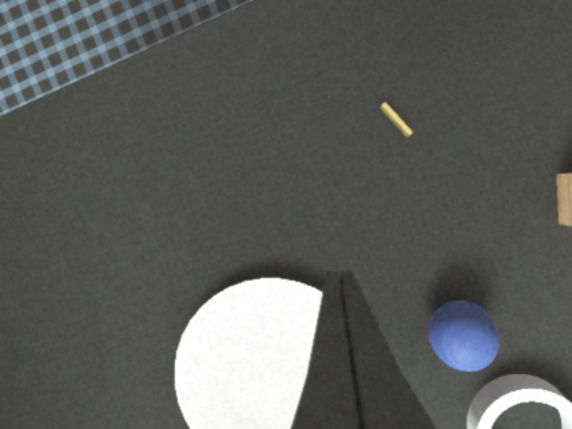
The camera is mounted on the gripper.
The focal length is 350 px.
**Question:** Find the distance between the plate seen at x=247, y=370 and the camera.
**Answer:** 36.4cm.

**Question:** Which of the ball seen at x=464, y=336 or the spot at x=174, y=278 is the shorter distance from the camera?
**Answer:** The ball seen at x=464, y=336.

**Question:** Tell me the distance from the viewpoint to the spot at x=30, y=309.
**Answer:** 40.5cm.

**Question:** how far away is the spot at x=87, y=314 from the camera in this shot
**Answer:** 39.4cm.

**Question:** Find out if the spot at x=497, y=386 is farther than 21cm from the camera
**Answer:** Yes.

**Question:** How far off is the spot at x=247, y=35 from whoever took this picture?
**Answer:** 33.5cm.

